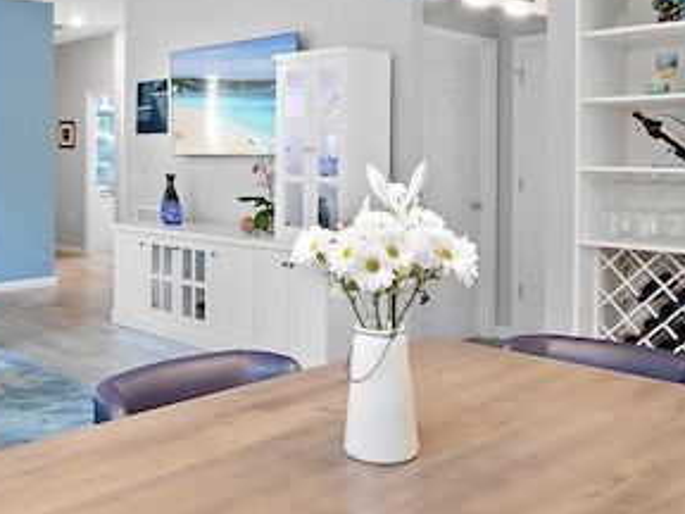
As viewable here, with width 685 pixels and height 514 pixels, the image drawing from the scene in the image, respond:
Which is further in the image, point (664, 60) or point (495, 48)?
point (495, 48)

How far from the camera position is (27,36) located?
703 centimetres

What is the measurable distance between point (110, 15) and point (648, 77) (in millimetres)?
5670

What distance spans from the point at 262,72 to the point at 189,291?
154 centimetres

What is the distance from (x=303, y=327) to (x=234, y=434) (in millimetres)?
3133

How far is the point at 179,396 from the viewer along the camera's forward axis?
1944 millimetres

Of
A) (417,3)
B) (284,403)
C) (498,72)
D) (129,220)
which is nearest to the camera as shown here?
(284,403)

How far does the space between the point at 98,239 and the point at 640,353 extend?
8.28 meters

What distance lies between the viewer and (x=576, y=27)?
377 centimetres

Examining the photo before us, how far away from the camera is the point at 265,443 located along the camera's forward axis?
1.53 meters

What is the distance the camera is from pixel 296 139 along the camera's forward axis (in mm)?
4848

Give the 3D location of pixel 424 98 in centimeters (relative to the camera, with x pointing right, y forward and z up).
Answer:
(48, 500, 97)

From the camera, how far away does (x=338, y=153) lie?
4580 mm

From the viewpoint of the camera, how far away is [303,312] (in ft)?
15.4

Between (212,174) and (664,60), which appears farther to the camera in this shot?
(212,174)

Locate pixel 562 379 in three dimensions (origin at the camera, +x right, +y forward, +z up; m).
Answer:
(0.51, 2.06, -0.28)

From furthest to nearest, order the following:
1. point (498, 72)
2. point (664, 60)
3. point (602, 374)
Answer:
point (498, 72) > point (664, 60) > point (602, 374)

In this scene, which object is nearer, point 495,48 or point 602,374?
point 602,374

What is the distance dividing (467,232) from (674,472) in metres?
3.97

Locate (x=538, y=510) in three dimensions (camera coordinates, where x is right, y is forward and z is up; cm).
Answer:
(28, 131, -37)

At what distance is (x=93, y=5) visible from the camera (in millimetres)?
7287

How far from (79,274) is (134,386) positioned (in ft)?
21.8

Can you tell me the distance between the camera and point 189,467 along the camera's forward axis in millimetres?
1397
